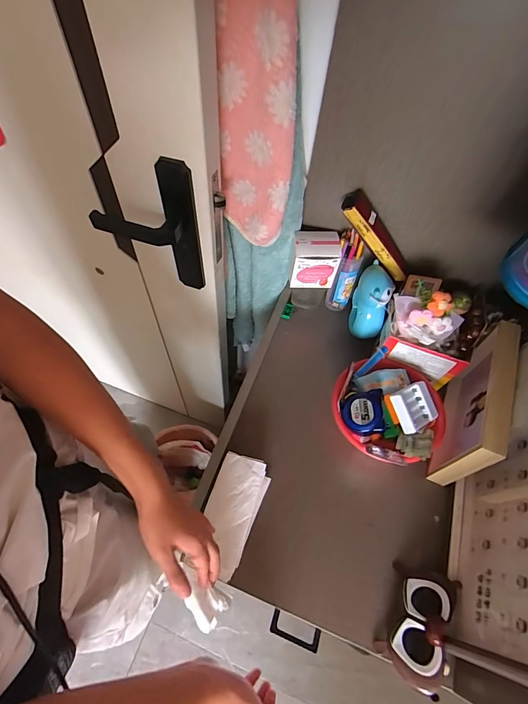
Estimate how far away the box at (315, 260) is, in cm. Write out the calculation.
Edge pixels: (315, 231), (315, 288)
True span ~ 10.5 cm
Span in pixels = 288 - 231 = 57 px
Focal length ~ 350 px
Depth = focal length * true span / span in pixels = 350 * 10.5 / 57 = 64.5 cm
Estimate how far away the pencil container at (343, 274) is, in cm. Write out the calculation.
Edge pixels: (355, 230), (335, 311)
True span ~ 16.0 cm
Span in pixels = sqrt((355 - 335)**2 + (311 - 230)**2) = 83 px
Depth = focal length * true span / span in pixels = 350 * 16.0 / 83 = 67.5 cm
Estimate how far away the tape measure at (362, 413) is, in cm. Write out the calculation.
Edge pixels: (362, 391), (362, 437)
True span ~ 7.2 cm
Span in pixels = 437 - 391 = 46 px
Depth = focal length * true span / span in pixels = 350 * 7.2 / 46 = 54.8 cm
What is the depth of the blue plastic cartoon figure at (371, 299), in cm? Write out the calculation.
Edge pixels: (379, 264), (355, 337)
True span ~ 14.3 cm
Span in pixels = sqrt((379 - 355)**2 + (337 - 264)**2) = 77 px
Depth = focal length * true span / span in pixels = 350 * 14.3 / 77 = 65.0 cm
